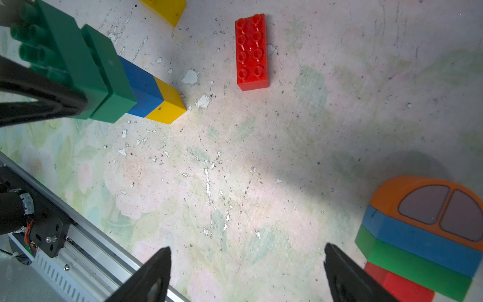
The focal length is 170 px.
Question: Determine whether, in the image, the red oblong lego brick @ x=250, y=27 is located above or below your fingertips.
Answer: above

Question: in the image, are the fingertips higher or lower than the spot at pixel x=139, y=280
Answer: higher

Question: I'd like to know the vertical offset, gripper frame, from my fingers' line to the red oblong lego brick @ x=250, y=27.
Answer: 0.120 m up

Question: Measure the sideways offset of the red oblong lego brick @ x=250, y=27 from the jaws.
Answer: 0.006 m to the right

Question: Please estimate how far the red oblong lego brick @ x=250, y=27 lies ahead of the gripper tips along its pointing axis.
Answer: 0.150 m

